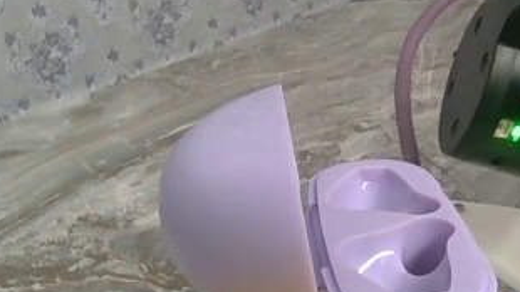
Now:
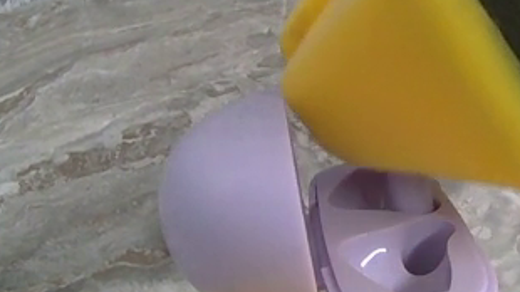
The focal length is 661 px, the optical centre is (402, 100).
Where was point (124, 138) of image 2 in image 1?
hidden
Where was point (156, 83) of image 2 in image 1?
[312, 118]
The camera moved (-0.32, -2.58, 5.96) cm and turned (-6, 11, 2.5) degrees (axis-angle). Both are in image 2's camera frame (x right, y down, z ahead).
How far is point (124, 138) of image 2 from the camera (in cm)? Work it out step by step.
In image 1: hidden, so can't triangulate
Depth ≈ 46.4 cm
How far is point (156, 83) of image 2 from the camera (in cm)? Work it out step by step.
In image 1: (312, 118)
Lens distortion: small
Corrected for the turn = (312, 118) rotated by (6, -11, -2.5) degrees = (176, 55)
Parallax in y = 55 − 83 = -28 px
Pixels from centre = 55 − 100 = -45 px
Depth = (focal length × move down − pixels from centre × move ahead) / parallax = (661 × (-2.58) − (-45) × 5.96) / (-28) = (-1705.38 − (-268.2)) / (-28) = -1437.18 / (-28) = 51.3 cm
